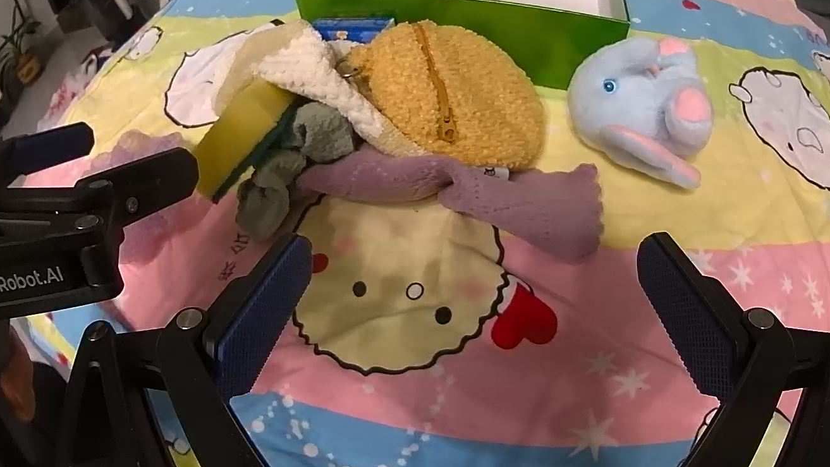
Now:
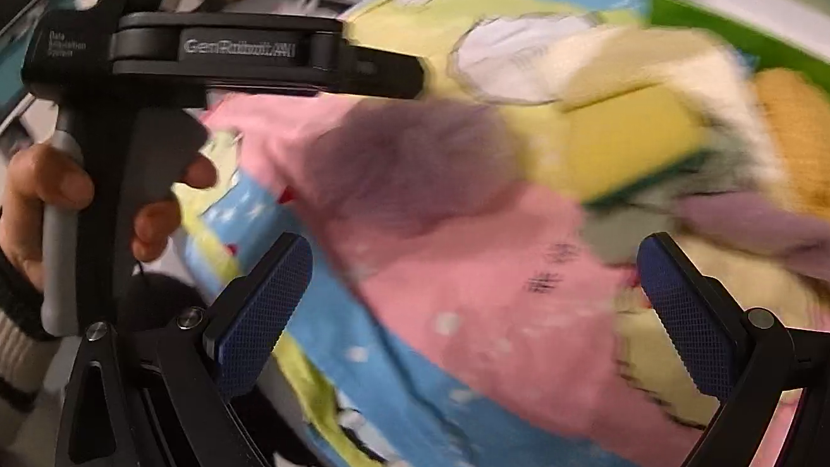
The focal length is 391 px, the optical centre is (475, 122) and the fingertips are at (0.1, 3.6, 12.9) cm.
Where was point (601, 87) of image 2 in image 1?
[228, 95]
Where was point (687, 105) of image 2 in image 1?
[284, 90]
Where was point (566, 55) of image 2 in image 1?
[219, 74]
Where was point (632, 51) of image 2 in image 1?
[246, 57]
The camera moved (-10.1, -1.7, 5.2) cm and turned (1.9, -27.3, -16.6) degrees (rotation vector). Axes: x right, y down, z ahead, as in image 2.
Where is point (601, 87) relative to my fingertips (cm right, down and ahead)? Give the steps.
Same point in image 1: (228, 95)
Lens distortion: too large to triangulate
Estimated depth ≈ 20.6 cm
Right of the camera ≈ 6.9 cm
Down from the camera ≈ -1.9 cm
Offset = (right, down, depth) - fingertips = (6.9, -1.9, 20.6) - (0.1, 3.6, 12.9) = (6.8, -5.5, 7.7) cm
Between the fingers? no
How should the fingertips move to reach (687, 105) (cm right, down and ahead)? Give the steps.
Same point in image 1: (284, 90)
Lens distortion: too large to triangulate
Estimated depth ≈ 16.0 cm
Right of the camera ≈ 9.7 cm
Down from the camera ≈ -0.8 cm
Offset = (right, down, depth) - fingertips = (9.7, -0.8, 16.0) - (0.1, 3.6, 12.9) = (9.6, -4.4, 3.1) cm
Between the fingers? no
